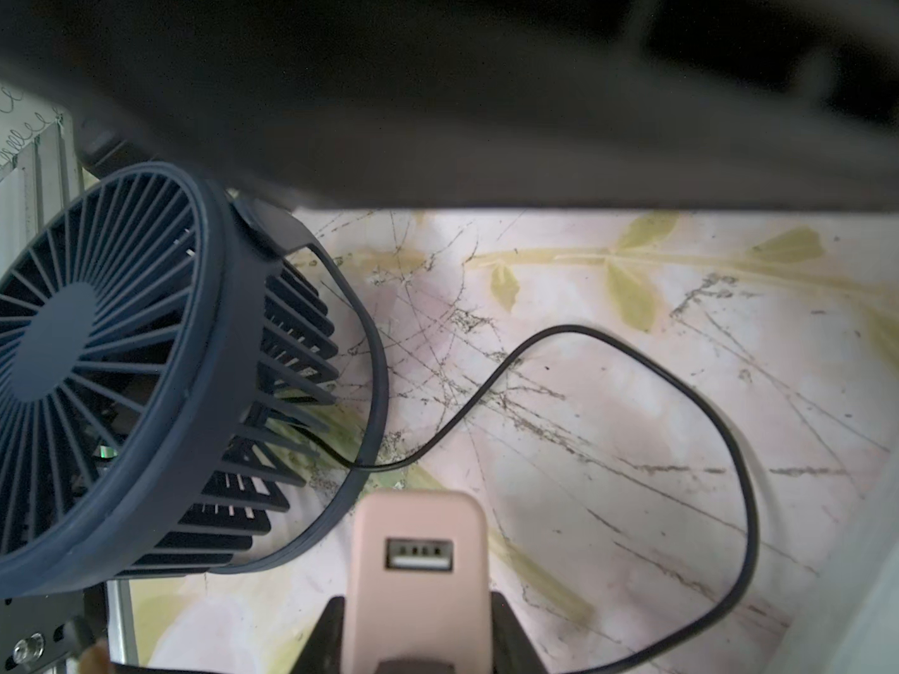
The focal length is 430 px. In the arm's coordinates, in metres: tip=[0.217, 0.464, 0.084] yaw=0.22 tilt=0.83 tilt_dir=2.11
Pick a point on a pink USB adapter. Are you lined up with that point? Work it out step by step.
Pink USB adapter: at (417, 521)
Spot straight below the gripper: (412, 613)
Gap right in the picture ~ 0.007 m
Gap up in the picture ~ 0.019 m
Picture right, in the arm's axes = (cos(yaw), sin(yaw)) = (cos(0.22), sin(0.22)) = (0.976, 0.218)
Picture up, in the arm's axes = (-sin(yaw), cos(yaw)) = (-0.218, 0.976)
Move = gap right * picture right + gap up * picture up = 0.007 * (0.976, 0.218) + 0.019 * (-0.218, 0.976) = (0.003, 0.020) m
Target = tip + move = (0.217, 0.464) + (0.003, 0.020) = (0.220, 0.484) m
Length of the move = sqrt(0.003**2 + 0.020**2) = 0.02022 m
Lined up (within 0.02 m)? 0.02022 >= 0.02, so no
